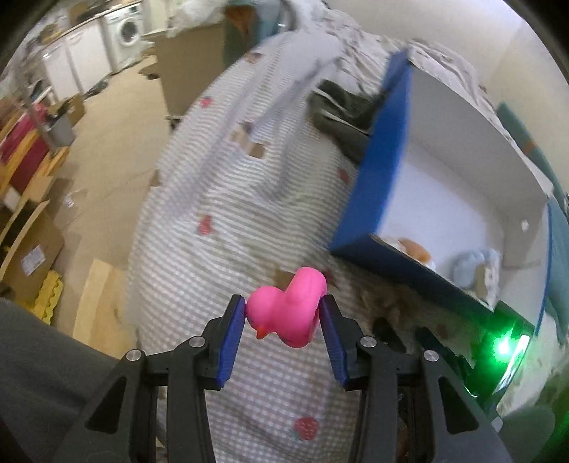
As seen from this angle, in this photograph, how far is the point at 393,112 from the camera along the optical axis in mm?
180

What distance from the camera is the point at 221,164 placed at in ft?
0.84

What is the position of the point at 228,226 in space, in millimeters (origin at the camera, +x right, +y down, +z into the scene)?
(-58, -17, 231)

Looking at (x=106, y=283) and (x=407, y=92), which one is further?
(x=106, y=283)

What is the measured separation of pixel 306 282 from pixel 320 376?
0.355 feet

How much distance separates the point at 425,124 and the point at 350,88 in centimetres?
27.6

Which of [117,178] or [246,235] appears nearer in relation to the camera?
[246,235]

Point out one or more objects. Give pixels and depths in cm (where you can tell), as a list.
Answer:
- washing machine (126,32)
- light blue plush (473,267)
- pink rubber duck (286,310): 10.5 cm
- blue box (376,171)
- dark green cloth (341,110): 30.5 cm
- orange toy (414,249): 21.4 cm

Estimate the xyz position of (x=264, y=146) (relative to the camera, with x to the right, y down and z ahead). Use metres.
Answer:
(-0.024, -0.131, 0.280)

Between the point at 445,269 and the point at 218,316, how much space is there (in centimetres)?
29.2

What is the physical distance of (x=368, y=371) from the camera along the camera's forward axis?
63 millimetres

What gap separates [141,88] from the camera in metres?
1.16

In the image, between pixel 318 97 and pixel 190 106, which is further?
pixel 190 106

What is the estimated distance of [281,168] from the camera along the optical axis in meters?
0.27

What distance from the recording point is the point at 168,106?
73.3 cm

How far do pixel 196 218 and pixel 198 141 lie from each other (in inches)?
4.18

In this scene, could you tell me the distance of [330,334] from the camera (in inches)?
3.54

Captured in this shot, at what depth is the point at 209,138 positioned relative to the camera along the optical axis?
25.2cm
